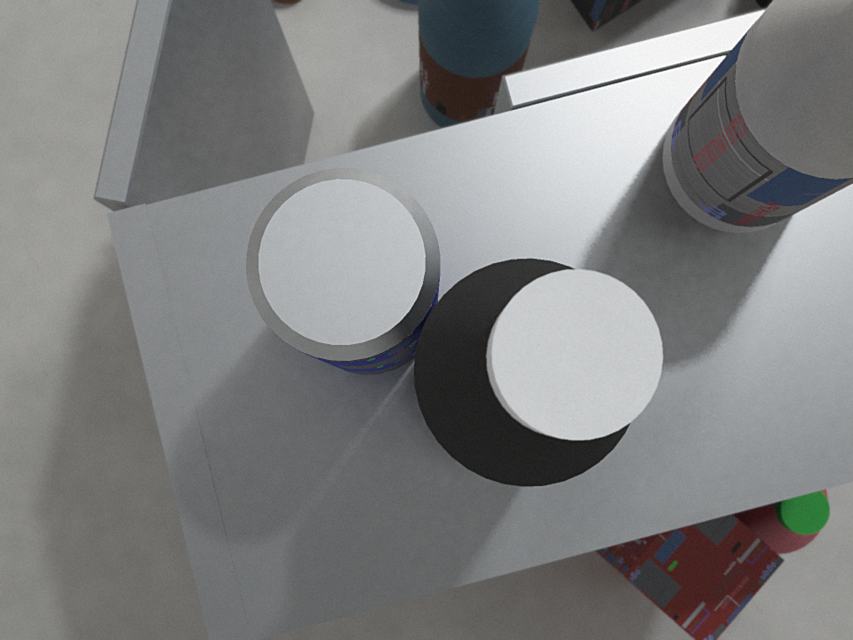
**what depth is the can located at x=346, y=269 at
Report lengths in cm. No need to be exact. Digits only.**
29

**what is distance of the bottle located at x=538, y=368 to the camera
Report lengths in cm. No need to be exact. Digits only.**
19

**Can you measure the bottle located at x=538, y=368 to the can located at x=346, y=269? Report lengths in cm. No need to be exact. Digits only.**
11

**Depth to the spot at pixel x=721, y=480, please. Report lengths in cm. No need to be exact. Digits only.**
41

**Which is more close to camera, the spot at pixel x=692, y=608 or the spot at pixel x=233, y=333?**
spot at pixel x=233, y=333

**i need the depth for the spot at pixel x=202, y=43
Report lengths in cm. No need to be exact. Digits only.**
49

**For this image, determine the depth of the spot at pixel x=660, y=306. Report lengths in cm. No need to be exact. Digits only.**
42

